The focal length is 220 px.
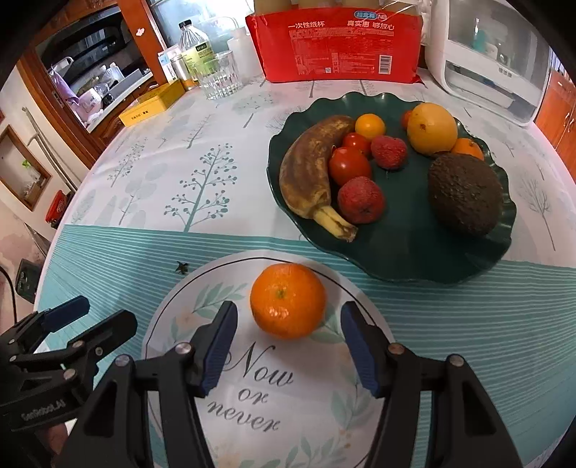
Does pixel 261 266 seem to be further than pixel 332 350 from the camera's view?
Yes

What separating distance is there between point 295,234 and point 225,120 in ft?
0.76

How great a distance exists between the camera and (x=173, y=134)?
0.30 metres

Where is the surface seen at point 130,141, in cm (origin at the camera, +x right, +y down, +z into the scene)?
(-35.1, -23.5, 35.0)

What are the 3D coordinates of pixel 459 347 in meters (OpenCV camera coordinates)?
(0.120, 0.070, 0.108)

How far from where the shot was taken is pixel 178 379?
5.6 cm

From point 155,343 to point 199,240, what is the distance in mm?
100

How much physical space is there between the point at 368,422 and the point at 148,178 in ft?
1.18

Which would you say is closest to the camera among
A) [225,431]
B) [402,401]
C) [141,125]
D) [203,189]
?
[402,401]

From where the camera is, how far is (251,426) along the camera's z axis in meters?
0.11

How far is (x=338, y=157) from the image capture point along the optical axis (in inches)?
6.10

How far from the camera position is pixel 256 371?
12.9cm

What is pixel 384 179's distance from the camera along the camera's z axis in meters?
0.17

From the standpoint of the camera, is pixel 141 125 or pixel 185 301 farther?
pixel 141 125

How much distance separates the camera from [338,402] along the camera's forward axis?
0.11 metres

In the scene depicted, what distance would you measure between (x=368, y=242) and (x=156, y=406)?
21.2cm

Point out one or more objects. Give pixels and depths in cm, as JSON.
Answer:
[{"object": "avocado", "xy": [464, 194], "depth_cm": 10.4}, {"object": "yellow citrus", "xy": [431, 128], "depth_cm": 14.2}, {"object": "browned banana", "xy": [310, 173], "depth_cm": 13.9}, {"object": "dark green scalloped plate", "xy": [414, 252], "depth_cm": 13.8}]

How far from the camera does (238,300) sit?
0.505ft
